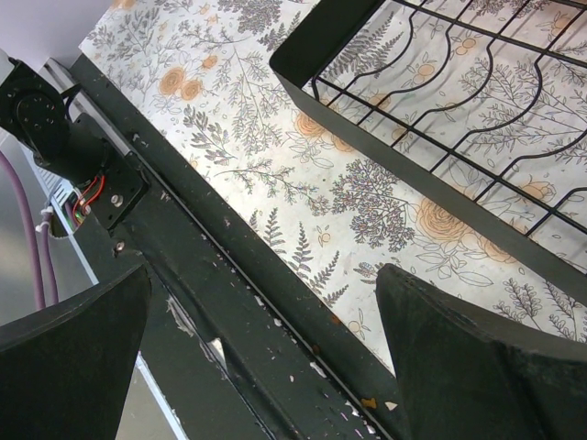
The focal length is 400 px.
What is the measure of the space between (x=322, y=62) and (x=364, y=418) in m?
0.284

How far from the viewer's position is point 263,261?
34.4 cm

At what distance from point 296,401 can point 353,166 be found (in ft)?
0.621

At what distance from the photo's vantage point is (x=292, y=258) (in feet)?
1.078

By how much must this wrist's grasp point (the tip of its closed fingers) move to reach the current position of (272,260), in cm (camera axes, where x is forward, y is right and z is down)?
(19.3, -0.6, 1.5)

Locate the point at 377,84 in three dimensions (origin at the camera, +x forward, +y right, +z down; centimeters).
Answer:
(35.1, 7.2, -11.7)

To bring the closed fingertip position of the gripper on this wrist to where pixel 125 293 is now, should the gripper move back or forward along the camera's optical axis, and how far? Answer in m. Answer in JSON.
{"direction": "back", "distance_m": 0.028}

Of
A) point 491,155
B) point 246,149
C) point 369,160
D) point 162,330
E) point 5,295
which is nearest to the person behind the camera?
point 491,155

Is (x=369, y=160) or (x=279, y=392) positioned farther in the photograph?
(x=369, y=160)

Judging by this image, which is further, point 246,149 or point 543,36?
point 246,149

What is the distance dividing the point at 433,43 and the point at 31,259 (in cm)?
49.2

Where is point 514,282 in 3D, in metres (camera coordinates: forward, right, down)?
(0.260, 0.139, 0.040)

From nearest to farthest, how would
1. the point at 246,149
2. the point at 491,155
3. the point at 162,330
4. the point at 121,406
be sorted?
the point at 121,406
the point at 491,155
the point at 162,330
the point at 246,149

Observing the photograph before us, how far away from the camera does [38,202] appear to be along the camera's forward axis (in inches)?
20.29

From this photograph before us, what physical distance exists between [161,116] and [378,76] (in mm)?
255

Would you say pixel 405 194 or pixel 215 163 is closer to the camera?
pixel 405 194

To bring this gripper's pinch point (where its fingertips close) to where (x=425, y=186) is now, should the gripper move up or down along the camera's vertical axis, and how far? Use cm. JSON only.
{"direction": "up", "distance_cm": 4.2}

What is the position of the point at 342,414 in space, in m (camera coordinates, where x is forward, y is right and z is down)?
(0.272, 0.033, 0.134)

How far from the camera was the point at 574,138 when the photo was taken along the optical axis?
10.78 inches

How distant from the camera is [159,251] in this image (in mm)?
390

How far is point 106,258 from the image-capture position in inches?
16.29

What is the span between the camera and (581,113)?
0.277 m

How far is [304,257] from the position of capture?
325 millimetres

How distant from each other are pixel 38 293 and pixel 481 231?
454mm

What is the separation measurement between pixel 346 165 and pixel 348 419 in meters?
0.194

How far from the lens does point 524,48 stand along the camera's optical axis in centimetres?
29.4

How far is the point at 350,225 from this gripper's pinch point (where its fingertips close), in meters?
0.179
